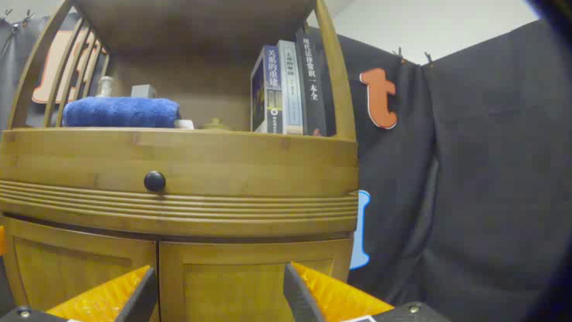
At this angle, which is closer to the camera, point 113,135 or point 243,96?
point 113,135

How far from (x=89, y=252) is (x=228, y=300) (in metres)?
0.206

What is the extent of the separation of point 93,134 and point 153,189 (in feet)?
0.396

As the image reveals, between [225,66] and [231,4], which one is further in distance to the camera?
[225,66]

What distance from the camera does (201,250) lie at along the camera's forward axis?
27.4 cm

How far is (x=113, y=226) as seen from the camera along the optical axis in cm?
23.6

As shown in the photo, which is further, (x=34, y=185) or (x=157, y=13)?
(x=157, y=13)

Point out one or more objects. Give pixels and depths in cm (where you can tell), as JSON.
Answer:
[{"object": "folded blue towel", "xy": [121, 113], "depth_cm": 29.3}, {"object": "round black knob", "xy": [154, 181], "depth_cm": 25.4}, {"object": "white wall", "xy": [433, 6]}]

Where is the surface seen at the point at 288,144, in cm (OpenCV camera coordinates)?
(0.4, -2.4, 33.0)

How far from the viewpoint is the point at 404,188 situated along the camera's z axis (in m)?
0.874

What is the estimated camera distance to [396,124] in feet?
3.163

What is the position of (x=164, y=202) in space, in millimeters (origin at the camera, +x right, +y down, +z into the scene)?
(-142, 57, 262)

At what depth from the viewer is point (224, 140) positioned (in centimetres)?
30.1

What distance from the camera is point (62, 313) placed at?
53mm

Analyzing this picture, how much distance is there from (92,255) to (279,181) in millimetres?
280

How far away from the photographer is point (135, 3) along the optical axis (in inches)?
15.91

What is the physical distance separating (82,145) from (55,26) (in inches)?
17.03

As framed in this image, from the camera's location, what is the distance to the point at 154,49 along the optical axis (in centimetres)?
58.9
